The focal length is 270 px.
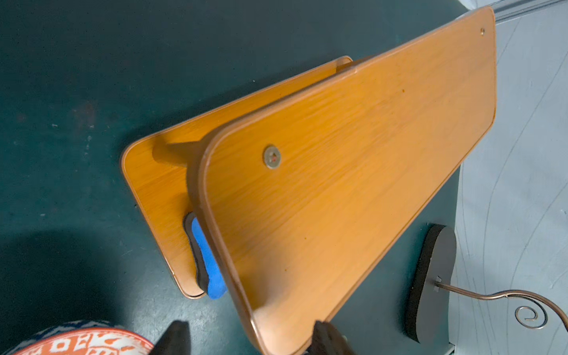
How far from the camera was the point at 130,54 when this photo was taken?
7.25 inches

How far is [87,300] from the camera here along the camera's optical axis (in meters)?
0.171

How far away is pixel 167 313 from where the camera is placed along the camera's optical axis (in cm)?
21.0

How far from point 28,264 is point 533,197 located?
775 millimetres

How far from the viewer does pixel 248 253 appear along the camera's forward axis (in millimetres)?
91

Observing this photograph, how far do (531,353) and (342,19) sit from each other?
0.713 meters

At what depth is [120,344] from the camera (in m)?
0.170

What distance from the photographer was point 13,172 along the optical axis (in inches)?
5.62

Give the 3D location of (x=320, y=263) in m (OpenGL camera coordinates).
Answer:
(0.015, -0.035, -0.116)

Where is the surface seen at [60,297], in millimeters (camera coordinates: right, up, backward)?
(-151, -77, -160)

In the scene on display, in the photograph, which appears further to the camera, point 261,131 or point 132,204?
point 132,204

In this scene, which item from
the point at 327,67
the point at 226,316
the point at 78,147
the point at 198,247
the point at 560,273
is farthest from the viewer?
the point at 560,273

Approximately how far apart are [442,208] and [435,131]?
1.574 feet

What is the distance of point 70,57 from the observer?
0.526 ft

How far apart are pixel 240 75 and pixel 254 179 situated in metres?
0.181

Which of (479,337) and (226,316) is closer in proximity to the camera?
(226,316)

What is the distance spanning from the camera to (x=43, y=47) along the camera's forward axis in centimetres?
15.1

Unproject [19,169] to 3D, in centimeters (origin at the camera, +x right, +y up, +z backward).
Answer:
(-16.3, 0.5, -14.4)

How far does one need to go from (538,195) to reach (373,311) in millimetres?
410

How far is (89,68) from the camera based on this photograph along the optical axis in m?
0.167

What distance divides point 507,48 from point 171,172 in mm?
723

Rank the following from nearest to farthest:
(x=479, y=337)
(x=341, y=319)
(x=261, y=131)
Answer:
(x=261, y=131) → (x=341, y=319) → (x=479, y=337)

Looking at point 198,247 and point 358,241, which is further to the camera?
point 198,247
